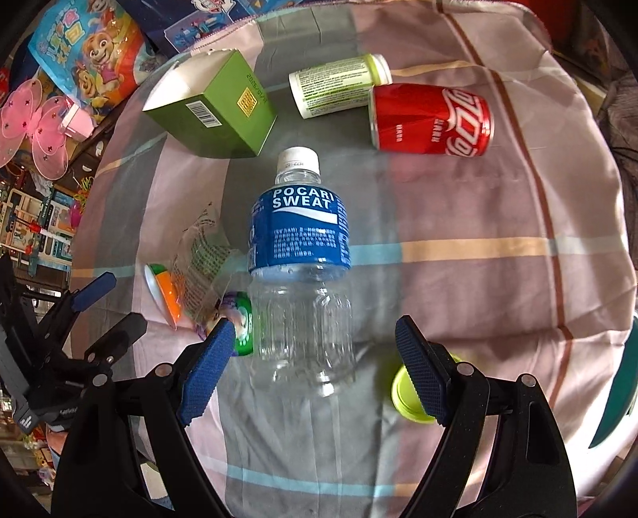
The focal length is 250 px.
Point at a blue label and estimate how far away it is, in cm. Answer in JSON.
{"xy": [300, 223], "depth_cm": 12.8}
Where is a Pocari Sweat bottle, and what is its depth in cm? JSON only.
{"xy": [300, 252], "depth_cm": 12.4}
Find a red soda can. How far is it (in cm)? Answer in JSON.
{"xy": [428, 119], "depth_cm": 14.0}
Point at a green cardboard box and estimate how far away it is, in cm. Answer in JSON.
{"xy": [209, 99], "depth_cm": 14.3}
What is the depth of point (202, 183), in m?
0.24
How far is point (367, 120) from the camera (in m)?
0.20
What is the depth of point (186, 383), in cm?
6.7
